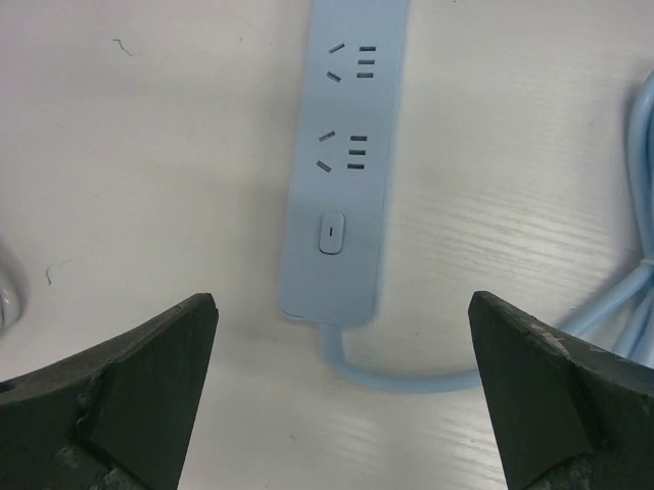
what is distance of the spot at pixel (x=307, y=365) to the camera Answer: 212 mm.
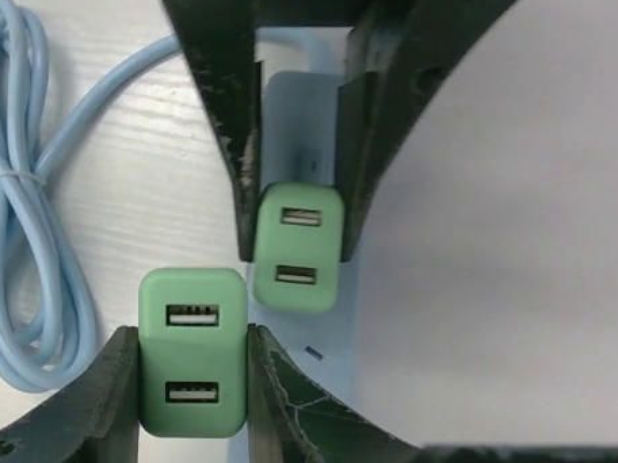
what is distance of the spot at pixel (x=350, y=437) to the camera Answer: 78 mm.
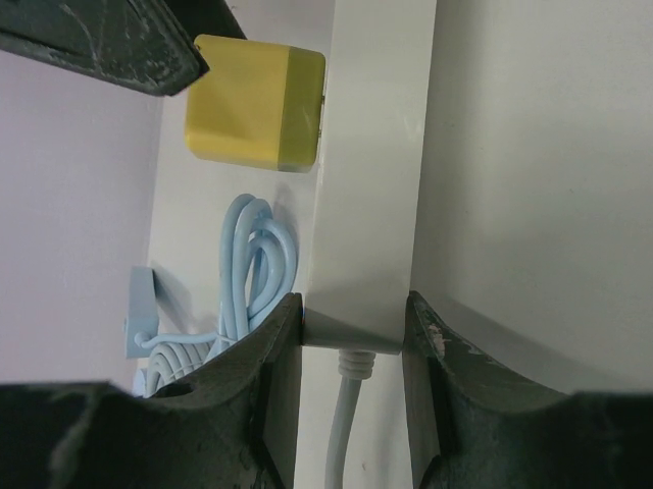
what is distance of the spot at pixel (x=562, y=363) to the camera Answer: 118 mm.
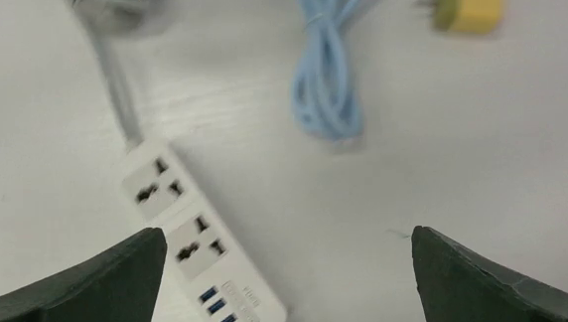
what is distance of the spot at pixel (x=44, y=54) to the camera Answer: 345 mm.
